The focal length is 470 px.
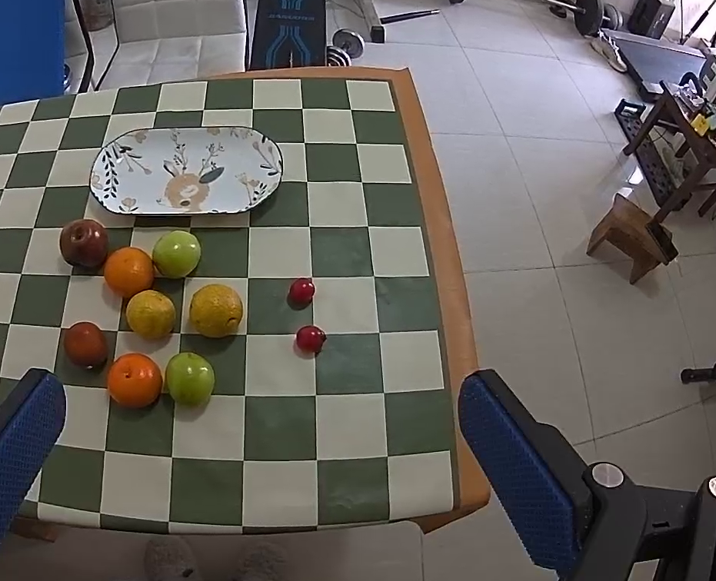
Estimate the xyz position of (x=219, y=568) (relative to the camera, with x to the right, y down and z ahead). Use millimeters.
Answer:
(-301, 702, 999)

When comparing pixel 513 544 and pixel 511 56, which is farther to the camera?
pixel 511 56

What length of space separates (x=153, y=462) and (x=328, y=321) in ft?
0.878

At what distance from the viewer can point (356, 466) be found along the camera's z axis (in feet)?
1.683

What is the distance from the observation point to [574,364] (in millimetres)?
1431

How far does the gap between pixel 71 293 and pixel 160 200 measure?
180 millimetres

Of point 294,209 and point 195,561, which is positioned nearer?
point 294,209

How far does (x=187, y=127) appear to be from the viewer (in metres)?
0.678

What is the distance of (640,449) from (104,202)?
1.661 metres

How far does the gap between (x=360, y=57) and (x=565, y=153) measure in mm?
986

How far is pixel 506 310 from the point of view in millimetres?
1475

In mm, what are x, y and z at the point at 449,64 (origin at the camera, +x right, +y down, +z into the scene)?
(457, -1005, 1973)

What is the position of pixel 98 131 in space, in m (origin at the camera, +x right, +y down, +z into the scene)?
(-0.414, -0.255, 0.652)

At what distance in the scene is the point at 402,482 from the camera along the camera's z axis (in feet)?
1.680

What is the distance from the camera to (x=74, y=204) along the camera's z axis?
590 mm

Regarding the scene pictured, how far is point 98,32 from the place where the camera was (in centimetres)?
174.9

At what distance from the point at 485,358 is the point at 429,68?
1.296 metres

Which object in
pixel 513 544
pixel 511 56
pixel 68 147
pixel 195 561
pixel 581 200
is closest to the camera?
pixel 68 147

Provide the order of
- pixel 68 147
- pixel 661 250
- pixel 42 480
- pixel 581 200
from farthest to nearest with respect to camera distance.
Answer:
pixel 581 200 > pixel 661 250 > pixel 68 147 > pixel 42 480

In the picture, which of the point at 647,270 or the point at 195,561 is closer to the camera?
the point at 195,561

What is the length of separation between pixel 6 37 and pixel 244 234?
1.027 m

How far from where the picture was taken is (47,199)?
0.587m

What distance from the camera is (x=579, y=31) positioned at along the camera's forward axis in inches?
93.77
